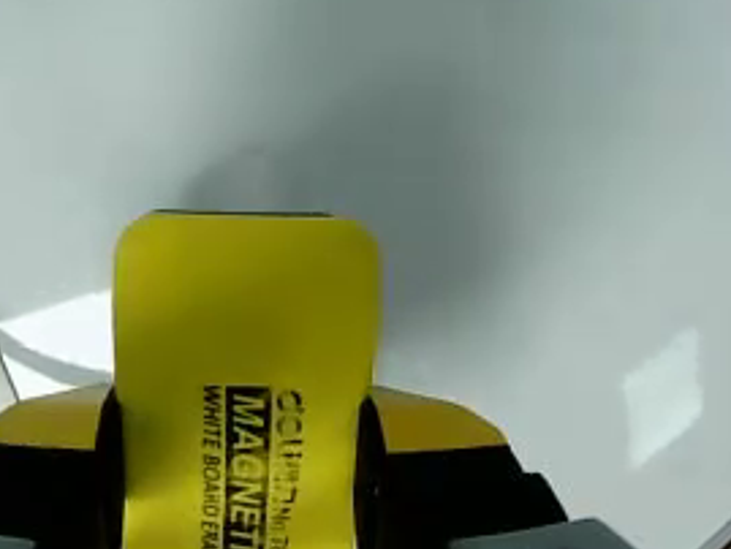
Q1. Is pixel x=305, y=110 nearer the camera than pixel x=360, y=520 is?
A1. No

Q2. Is the eraser at x=245, y=430 nearer the camera than pixel x=408, y=120 is?
A2. Yes

Q3. Is pixel x=313, y=542 nearer the camera than pixel x=656, y=525 is?
A3. Yes

Q4. How far are pixel x=408, y=120 and pixel x=305, y=110 from each other?
A4. That's roughly 3.1 cm.

Q5. please estimate depth for pixel x=514, y=96
A5. The camera is 17.2 cm from pixel x=514, y=96.

Q6. Let me know the depth of pixel x=653, y=216.
A6. Close to 19.4 cm.

